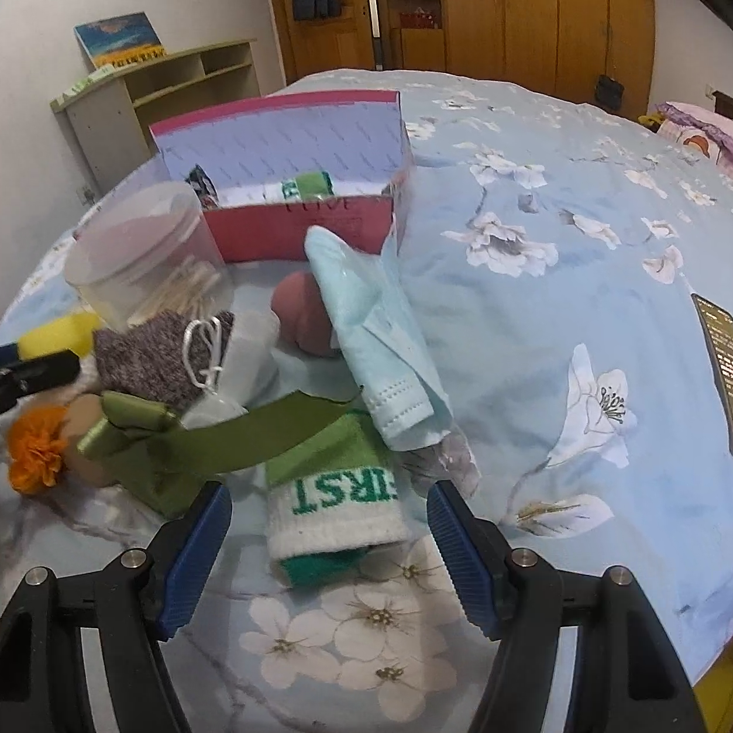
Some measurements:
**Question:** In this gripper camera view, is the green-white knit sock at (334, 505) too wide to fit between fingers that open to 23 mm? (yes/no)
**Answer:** Yes.

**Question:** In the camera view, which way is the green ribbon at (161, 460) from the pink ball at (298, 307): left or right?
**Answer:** Left.

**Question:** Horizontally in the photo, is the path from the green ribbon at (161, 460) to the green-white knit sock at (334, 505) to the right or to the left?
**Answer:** Right.

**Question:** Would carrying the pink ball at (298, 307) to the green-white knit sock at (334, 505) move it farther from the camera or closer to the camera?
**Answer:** Closer.

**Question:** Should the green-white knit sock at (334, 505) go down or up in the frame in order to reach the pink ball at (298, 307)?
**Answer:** Up.

